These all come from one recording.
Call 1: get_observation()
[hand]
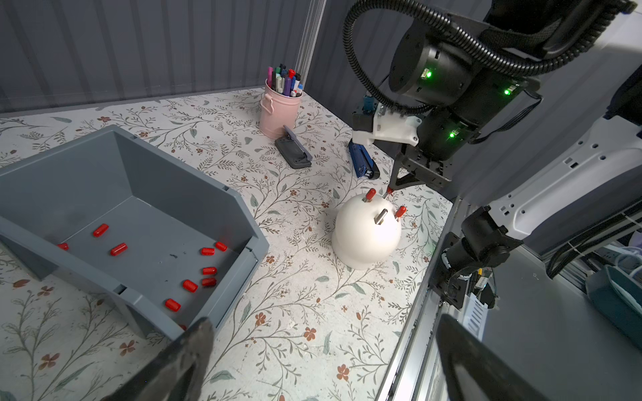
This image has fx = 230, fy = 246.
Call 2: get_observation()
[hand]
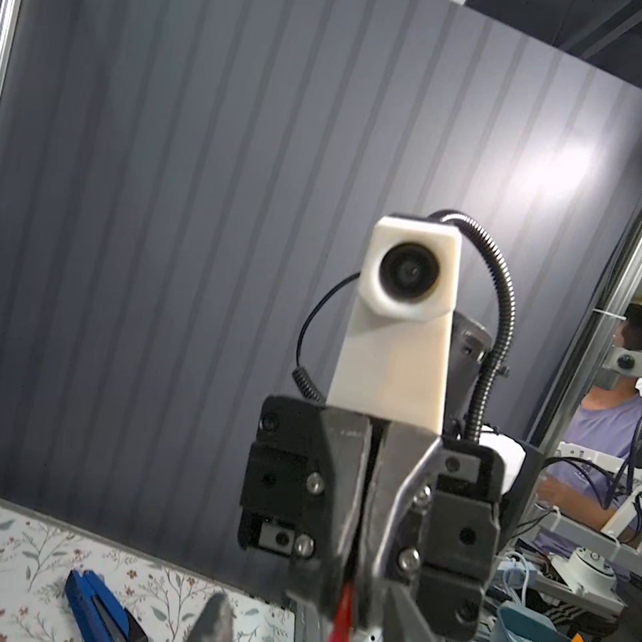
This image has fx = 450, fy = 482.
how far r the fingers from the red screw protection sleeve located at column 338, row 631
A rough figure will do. 5 centimeters
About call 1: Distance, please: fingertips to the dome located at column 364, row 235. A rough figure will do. 28 centimeters
